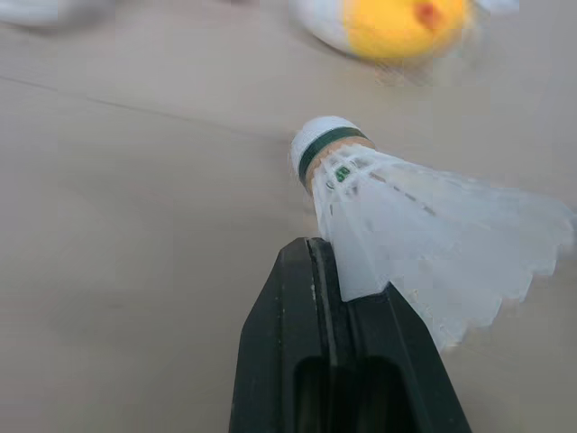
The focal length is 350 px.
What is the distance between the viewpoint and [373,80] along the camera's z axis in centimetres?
21.3

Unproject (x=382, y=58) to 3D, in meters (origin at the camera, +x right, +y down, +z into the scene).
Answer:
(0.057, -0.098, 0.218)

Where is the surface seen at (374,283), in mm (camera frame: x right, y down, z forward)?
(16, 13, 67)

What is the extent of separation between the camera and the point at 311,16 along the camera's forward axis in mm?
228

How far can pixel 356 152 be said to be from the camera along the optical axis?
0.370ft

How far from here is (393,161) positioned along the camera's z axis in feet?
0.362

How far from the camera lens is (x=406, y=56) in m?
0.212

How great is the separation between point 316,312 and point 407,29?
0.201 m

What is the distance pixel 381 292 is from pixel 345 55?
0.674 feet

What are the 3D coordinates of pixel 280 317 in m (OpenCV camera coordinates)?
(-0.002, 0.018, 0.062)

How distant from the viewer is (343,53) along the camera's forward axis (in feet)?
0.762

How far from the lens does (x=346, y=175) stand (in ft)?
0.343

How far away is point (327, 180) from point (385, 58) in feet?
0.484

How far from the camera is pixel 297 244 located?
8.1cm

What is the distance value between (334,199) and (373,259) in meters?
0.031

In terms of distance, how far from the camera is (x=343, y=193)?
9.9cm
